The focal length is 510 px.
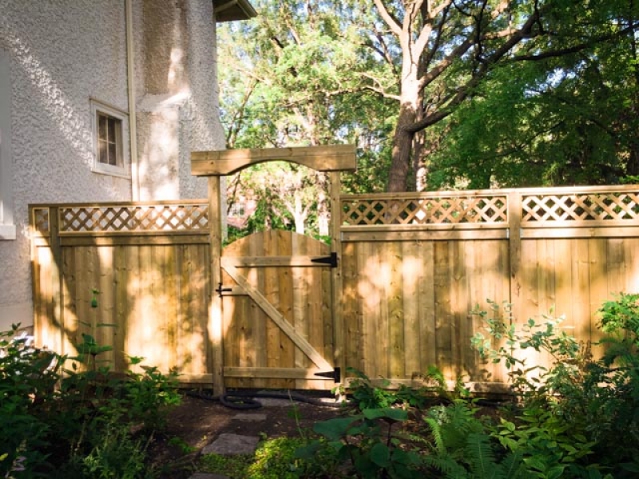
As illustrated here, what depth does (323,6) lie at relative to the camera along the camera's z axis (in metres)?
21.8

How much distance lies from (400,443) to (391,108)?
73.0 feet

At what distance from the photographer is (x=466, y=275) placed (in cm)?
519

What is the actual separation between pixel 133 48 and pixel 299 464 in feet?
23.0

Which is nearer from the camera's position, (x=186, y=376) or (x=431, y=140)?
(x=186, y=376)

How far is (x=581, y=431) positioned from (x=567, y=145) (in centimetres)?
1024

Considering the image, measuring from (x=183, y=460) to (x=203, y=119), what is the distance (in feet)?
22.4

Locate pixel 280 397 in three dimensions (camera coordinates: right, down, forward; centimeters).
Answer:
(-41, 168, 541)

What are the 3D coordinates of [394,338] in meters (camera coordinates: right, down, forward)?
(0.78, 1.03, 5.31)

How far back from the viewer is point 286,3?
21.9 meters

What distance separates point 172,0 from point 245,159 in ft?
15.7

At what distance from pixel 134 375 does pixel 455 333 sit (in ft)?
10.3

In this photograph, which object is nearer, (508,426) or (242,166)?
(508,426)

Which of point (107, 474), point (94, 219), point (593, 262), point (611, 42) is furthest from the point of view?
point (611, 42)

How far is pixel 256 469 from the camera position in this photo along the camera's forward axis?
144 inches

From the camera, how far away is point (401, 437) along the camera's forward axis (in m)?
3.19

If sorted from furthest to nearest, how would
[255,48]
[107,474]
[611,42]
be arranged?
[255,48]
[611,42]
[107,474]

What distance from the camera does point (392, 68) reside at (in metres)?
19.2

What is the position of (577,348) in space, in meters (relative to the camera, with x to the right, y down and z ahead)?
(2.22, 0.94, 4.39)

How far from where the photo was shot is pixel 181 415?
496 centimetres

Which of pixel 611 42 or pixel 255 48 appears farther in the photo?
pixel 255 48

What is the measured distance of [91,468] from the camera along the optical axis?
320cm

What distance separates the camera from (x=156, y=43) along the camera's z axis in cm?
853
